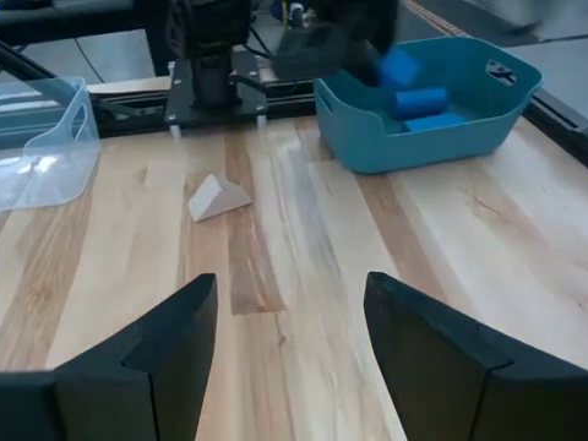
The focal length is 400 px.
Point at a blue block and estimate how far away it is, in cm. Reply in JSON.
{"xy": [423, 103], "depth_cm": 47.1}
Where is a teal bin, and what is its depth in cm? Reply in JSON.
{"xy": [490, 80], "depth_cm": 43.6}
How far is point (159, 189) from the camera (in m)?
0.416
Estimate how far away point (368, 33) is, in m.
0.301
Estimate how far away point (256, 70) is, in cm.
51.6
